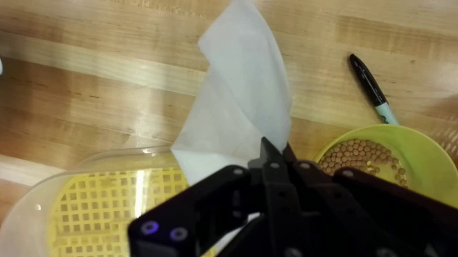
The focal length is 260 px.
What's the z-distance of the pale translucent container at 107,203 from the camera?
10.3 in
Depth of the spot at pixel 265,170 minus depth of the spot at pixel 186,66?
-5.8 in
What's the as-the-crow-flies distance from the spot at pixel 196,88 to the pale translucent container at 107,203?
5.8 in
